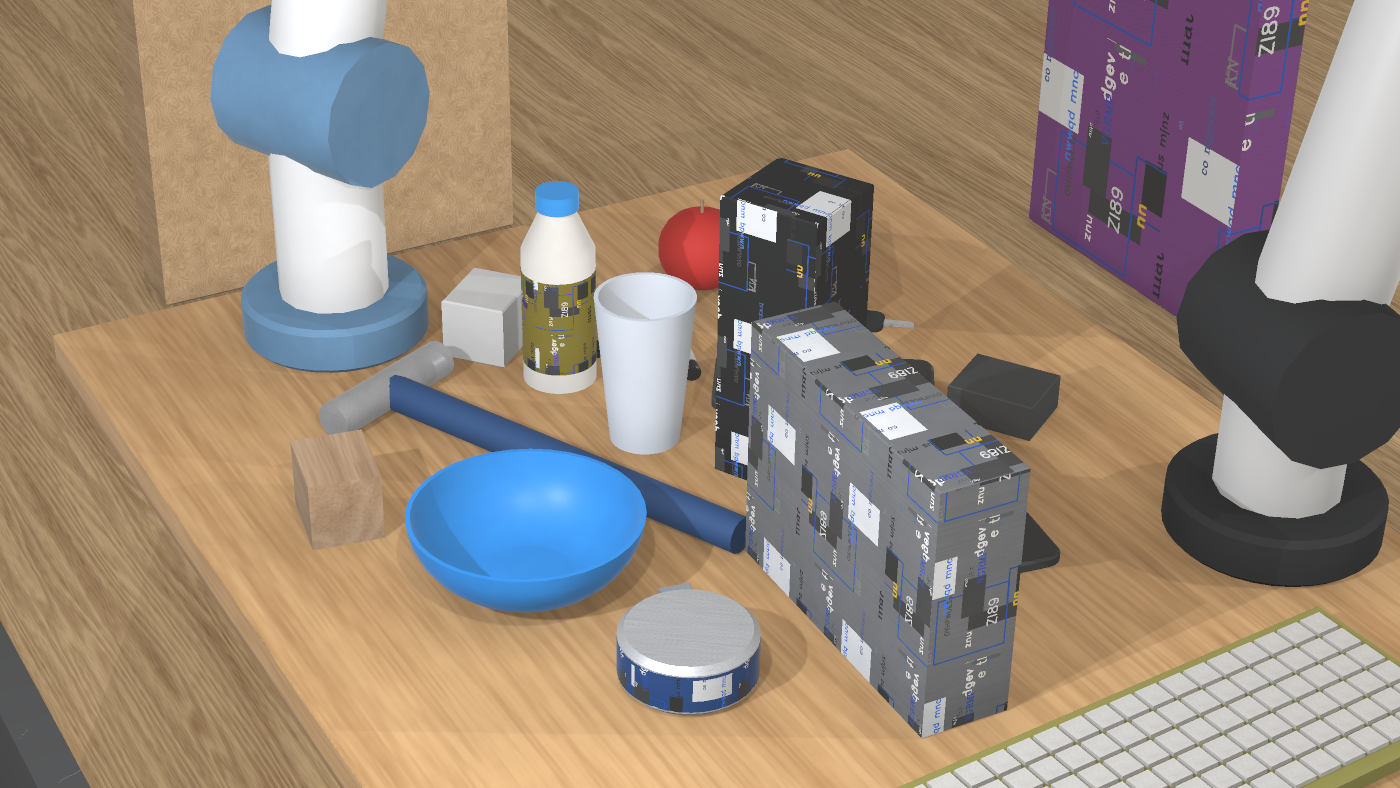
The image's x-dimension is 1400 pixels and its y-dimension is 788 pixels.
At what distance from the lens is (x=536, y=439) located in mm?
1639

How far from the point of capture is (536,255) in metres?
1.69

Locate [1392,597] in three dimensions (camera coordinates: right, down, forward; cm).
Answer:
(43.4, 12.8, 154.0)

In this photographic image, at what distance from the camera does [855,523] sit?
4.673 feet

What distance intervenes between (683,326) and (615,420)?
0.290 feet

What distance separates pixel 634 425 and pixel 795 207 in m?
0.21

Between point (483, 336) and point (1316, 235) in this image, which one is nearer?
point (1316, 235)

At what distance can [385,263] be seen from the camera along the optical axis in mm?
1785

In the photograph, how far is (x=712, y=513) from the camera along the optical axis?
1.57 m

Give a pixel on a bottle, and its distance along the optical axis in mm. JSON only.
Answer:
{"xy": [558, 294], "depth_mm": 1699}

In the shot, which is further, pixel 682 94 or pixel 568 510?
pixel 682 94

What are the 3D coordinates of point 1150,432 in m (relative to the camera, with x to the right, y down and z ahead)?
(0.313, 0.027, 1.706)

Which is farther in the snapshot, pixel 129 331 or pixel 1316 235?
pixel 129 331

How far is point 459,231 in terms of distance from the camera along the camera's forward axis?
371.7cm

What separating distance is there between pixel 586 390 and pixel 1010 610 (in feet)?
1.48

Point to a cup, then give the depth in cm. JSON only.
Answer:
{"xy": [645, 357], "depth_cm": 162.5}

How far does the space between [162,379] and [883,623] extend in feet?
1.99

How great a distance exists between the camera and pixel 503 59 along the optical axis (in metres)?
3.62

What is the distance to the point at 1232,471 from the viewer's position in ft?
5.12
